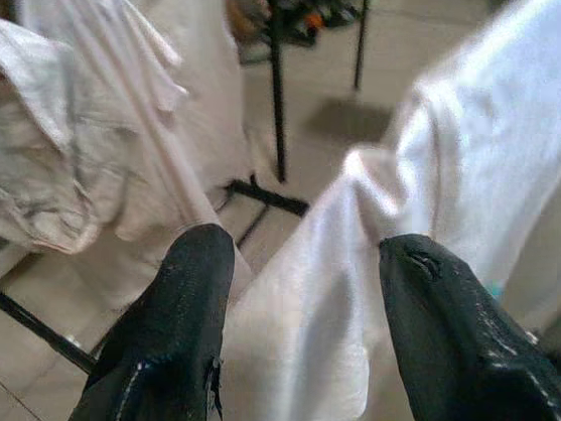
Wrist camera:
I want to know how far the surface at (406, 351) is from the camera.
Approximately 84 mm
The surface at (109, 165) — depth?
Approximately 642 mm
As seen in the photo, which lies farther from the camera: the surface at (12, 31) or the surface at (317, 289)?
The surface at (12, 31)
